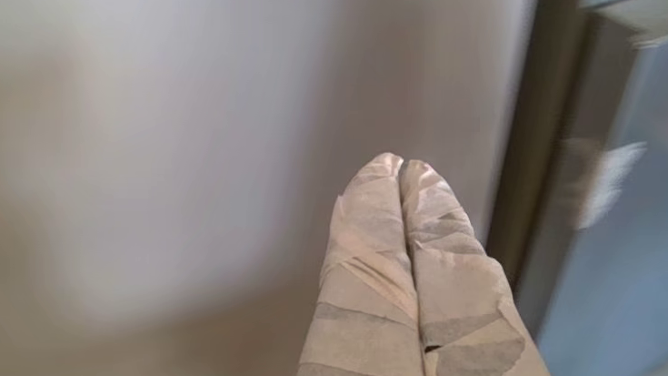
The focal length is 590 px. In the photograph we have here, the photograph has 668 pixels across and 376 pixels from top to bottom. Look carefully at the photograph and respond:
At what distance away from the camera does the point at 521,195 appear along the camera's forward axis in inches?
23.93

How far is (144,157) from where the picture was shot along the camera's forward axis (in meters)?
0.370

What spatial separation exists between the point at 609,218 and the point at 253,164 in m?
0.355

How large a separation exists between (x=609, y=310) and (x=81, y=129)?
65.8 cm

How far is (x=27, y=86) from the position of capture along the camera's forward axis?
31.1cm

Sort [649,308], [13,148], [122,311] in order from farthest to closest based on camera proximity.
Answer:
[649,308] → [122,311] → [13,148]

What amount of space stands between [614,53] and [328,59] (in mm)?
224

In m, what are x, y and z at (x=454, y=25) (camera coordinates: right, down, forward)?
(0.085, -0.117, 0.430)

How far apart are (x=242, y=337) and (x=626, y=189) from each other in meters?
0.378

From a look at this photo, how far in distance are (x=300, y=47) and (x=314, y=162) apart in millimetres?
97

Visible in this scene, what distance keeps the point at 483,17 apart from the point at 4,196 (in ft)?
1.110

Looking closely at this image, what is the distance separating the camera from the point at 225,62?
358 mm

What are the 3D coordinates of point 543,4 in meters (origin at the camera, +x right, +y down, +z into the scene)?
(0.169, -0.150, 0.487)

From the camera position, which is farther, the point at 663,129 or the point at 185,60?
the point at 663,129

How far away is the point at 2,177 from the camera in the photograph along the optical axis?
13.11 inches

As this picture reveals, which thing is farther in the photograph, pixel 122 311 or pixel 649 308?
pixel 649 308

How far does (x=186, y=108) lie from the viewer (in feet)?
1.195

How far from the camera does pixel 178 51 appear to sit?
1.114 ft

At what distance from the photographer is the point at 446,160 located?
20.53 inches

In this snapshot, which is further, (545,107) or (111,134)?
(545,107)

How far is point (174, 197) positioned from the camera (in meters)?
0.401

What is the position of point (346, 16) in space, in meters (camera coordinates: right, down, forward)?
(0.007, -0.108, 0.381)

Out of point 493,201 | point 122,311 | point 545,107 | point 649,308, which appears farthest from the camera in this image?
point 649,308
